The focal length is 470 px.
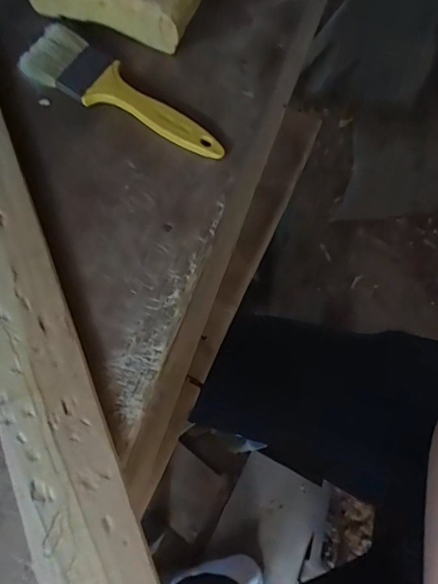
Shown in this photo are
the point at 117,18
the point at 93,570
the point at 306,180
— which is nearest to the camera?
the point at 93,570

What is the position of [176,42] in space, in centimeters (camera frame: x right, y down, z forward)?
(-3.3, -19.4, 36.7)

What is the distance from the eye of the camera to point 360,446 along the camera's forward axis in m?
0.512

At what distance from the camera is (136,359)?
1.008 feet

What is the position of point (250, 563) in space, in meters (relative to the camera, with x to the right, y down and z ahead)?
(0.058, 0.501, 0.847)

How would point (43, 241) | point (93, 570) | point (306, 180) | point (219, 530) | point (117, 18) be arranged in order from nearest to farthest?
point (93, 570) < point (43, 241) < point (117, 18) < point (219, 530) < point (306, 180)

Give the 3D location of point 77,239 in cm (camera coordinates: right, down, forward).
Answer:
(-10.2, -3.8, 33.7)

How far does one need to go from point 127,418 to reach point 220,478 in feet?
2.458

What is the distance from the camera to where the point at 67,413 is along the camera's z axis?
0.948ft

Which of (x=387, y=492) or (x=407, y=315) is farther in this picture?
(x=407, y=315)

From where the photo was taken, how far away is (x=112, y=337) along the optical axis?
0.312 m

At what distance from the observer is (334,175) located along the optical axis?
3.824 ft

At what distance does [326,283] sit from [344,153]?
352 mm

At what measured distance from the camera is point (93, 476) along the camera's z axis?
277 mm

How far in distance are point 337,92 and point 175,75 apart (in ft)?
2.841

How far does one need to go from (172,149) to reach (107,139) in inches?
2.10

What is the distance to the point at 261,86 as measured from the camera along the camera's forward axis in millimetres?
385

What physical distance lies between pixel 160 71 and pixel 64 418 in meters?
0.273

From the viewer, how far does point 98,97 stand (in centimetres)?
36.1

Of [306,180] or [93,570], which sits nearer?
[93,570]

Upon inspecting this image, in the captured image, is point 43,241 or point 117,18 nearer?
point 43,241

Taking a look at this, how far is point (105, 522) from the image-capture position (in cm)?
26.9

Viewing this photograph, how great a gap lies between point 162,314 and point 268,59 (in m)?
0.238
